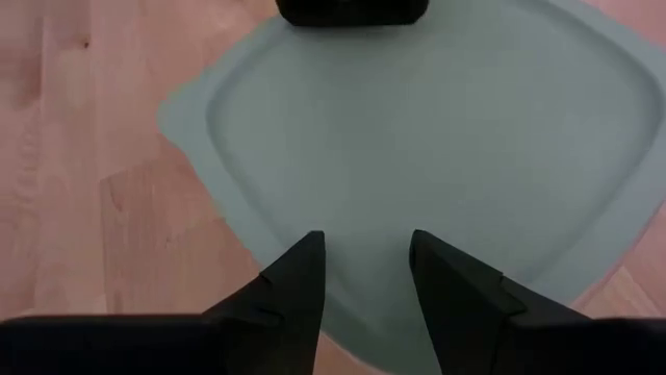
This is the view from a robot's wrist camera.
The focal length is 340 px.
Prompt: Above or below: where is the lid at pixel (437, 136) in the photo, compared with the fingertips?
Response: above

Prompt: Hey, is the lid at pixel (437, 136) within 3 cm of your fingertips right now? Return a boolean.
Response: false

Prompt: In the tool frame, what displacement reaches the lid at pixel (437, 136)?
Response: 3.2 cm to the right; 2.6 cm up; 4.3 cm forward

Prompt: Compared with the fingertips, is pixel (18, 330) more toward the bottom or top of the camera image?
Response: bottom

